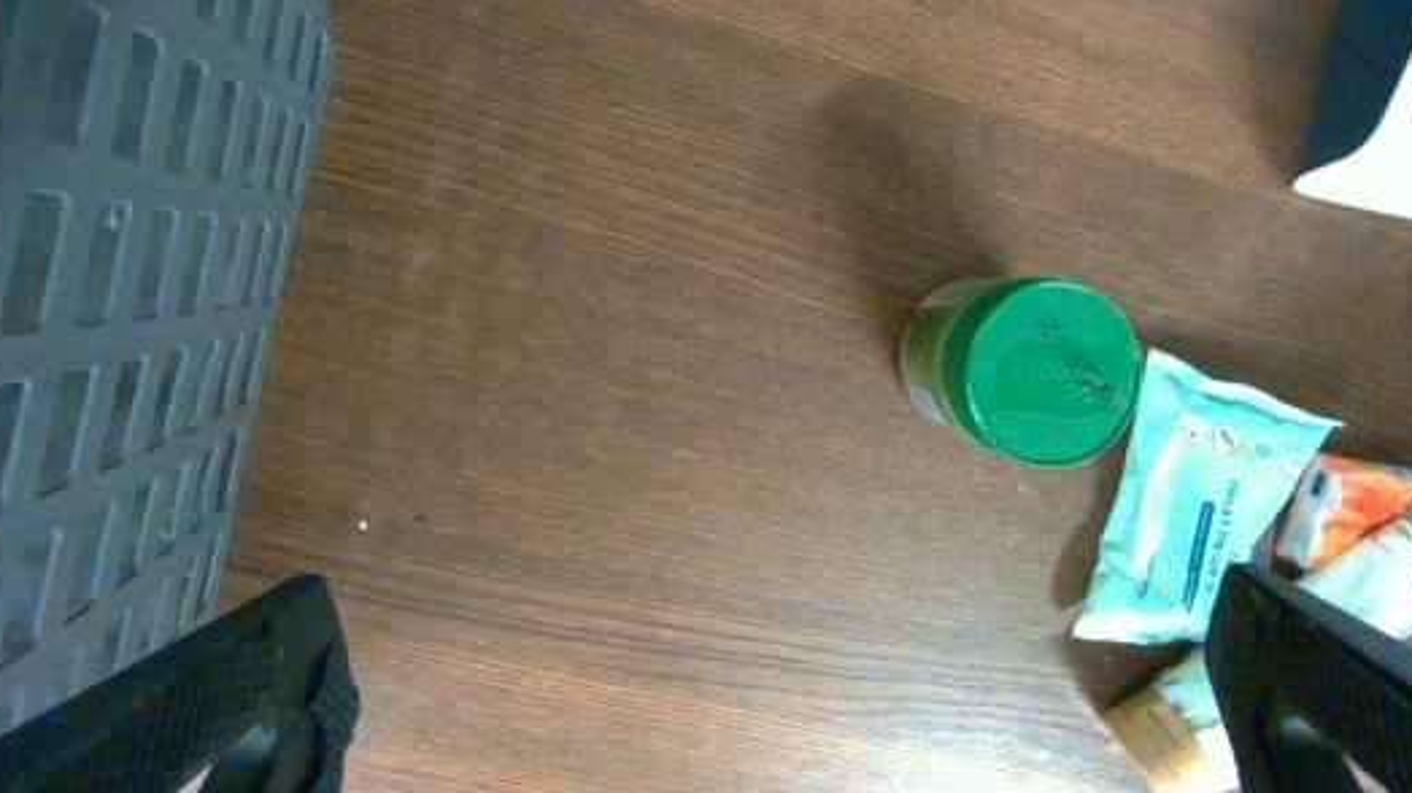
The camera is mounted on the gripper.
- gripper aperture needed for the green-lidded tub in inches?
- Somewhere near 2.4 inches.
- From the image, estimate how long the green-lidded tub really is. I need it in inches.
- It comes to about 3.6 inches.
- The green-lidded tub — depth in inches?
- Approximately 11.8 inches.
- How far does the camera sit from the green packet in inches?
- It's 14.8 inches away.
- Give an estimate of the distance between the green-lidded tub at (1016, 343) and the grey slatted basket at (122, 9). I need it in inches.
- approx 10.1 inches
